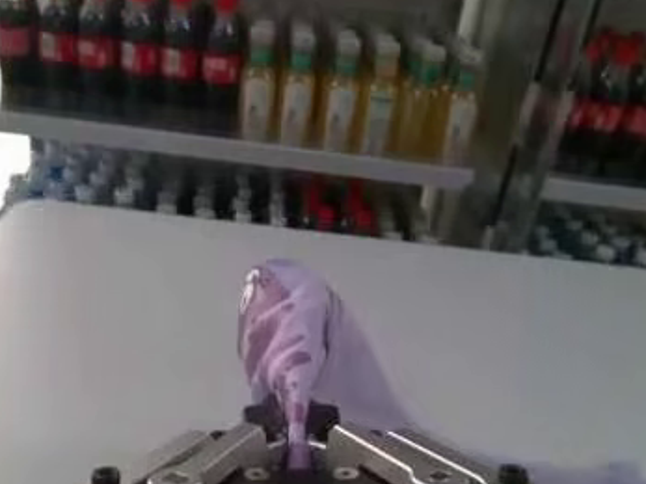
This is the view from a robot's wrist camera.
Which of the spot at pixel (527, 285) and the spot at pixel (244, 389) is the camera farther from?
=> The spot at pixel (527, 285) is farther.
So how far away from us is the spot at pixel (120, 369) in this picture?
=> Maybe 37 cm.
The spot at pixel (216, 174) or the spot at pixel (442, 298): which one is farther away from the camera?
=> The spot at pixel (216, 174) is deeper.
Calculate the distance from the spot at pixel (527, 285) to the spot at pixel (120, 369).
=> Roughly 38 cm in a straight line.
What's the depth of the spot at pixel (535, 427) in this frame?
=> I'd estimate 40 cm.
